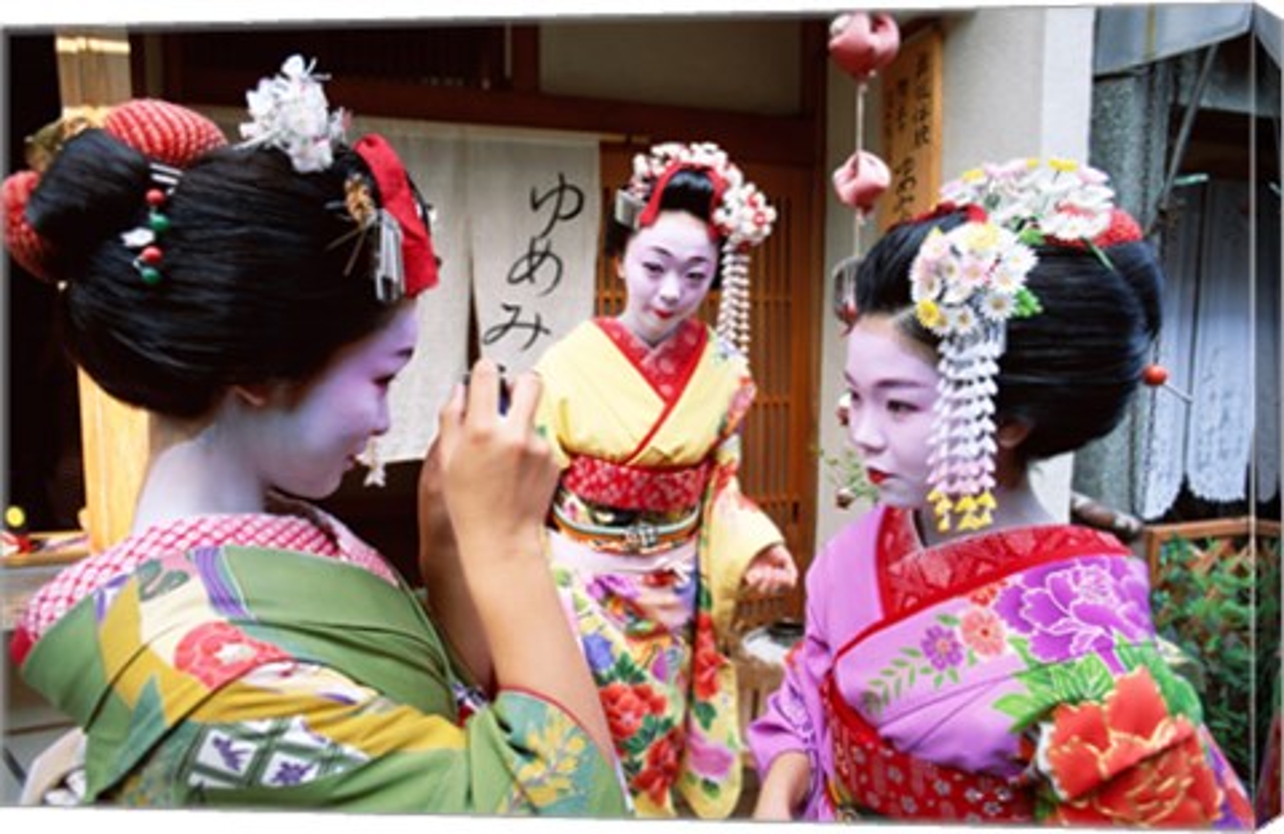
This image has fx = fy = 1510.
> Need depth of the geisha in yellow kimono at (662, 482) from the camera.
9.3 feet
